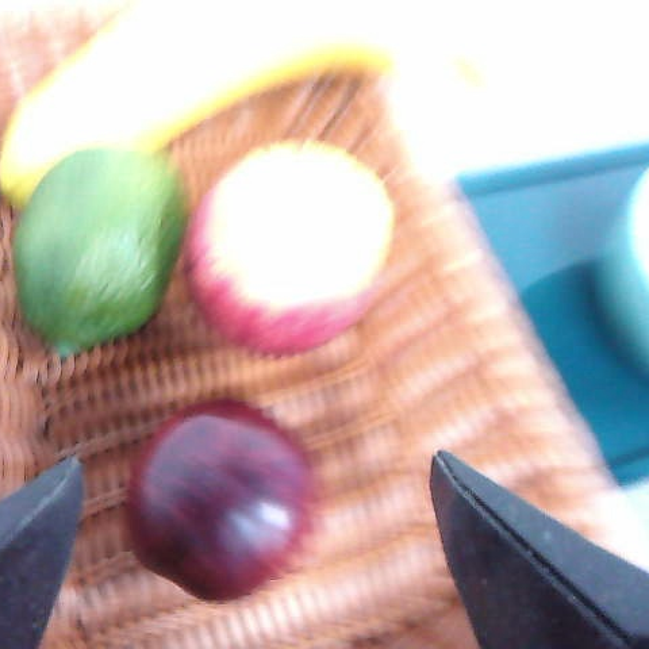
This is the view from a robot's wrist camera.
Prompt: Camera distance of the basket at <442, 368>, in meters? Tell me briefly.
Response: Along the camera's viewing axis, the basket at <442, 368> is 0.225 meters out.

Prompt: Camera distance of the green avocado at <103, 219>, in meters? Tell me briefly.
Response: Along the camera's viewing axis, the green avocado at <103, 219> is 0.207 meters out.

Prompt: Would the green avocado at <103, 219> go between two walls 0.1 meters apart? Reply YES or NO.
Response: YES

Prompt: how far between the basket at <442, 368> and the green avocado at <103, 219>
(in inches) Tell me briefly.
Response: As the crow flies, the basket at <442, 368> to the green avocado at <103, 219> is 5.2 inches.

